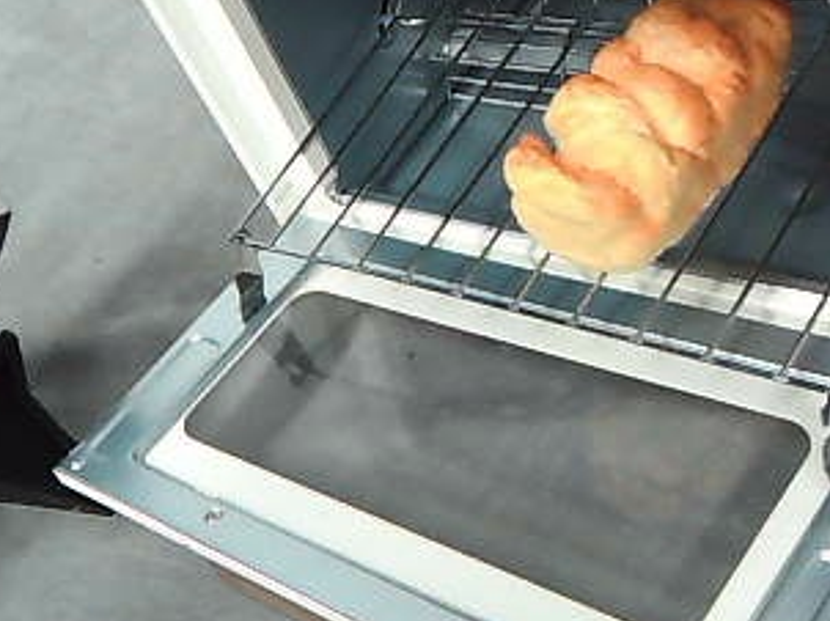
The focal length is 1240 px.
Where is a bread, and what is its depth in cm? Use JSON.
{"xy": [677, 103], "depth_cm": 38.0}
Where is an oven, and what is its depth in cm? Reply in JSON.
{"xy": [567, 487], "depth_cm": 46.3}
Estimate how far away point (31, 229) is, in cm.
71.7
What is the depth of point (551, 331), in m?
0.489
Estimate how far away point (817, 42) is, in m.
0.409
